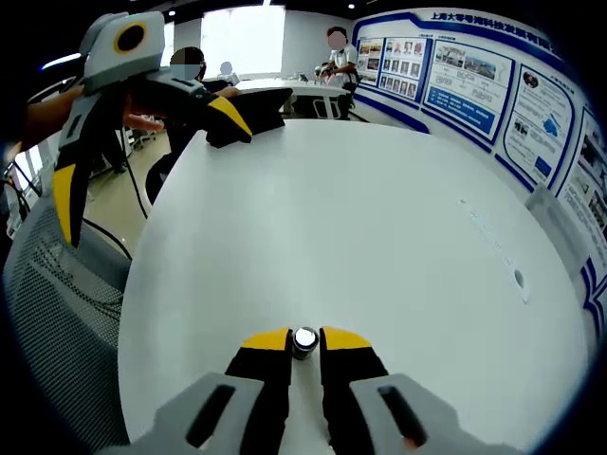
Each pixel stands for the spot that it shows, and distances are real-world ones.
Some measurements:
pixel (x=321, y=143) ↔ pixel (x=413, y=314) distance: 407 mm
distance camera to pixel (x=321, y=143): 439 mm
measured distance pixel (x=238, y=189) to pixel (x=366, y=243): 204 mm
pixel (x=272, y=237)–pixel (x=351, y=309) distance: 119 mm
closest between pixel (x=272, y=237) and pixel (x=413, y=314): pixel (x=413, y=314)
